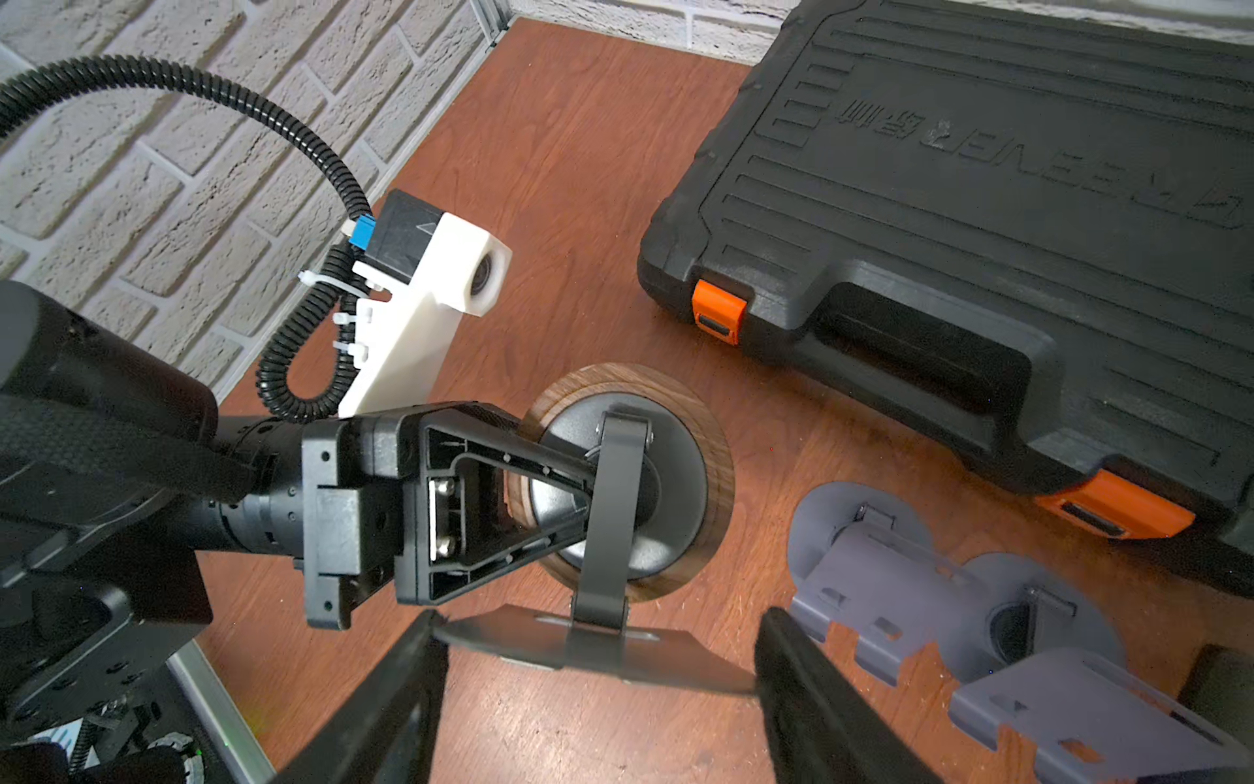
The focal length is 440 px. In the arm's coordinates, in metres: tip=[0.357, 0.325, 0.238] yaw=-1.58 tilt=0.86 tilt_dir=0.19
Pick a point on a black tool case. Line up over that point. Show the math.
Black tool case: pixel (985, 205)
Going straight down, the gripper lands at: (685, 592)
Error right in the picture ~ 0.193 m
Error up in the picture ~ 0.200 m
Picture right, in the arm's axes = (cos(yaw), sin(yaw)) = (cos(-1.58), sin(-1.58)) = (-0.009, -1.000)
Picture up, in the arm's axes = (-sin(yaw), cos(yaw)) = (1.000, -0.009)
Move = error right * picture right + error up * picture up = 0.193 * (-0.009, -1.000) + 0.200 * (1.000, -0.009) = (0.198, -0.195) m
Goal = tip + move = (0.357, 0.325) + (0.198, -0.195) = (0.555, 0.130) m
Distance to move = sqrt(0.198**2 + (-0.195)**2) = 0.278 m
Lined up before moving (within 0.02 m)? 0.278 >= 0.02, so no
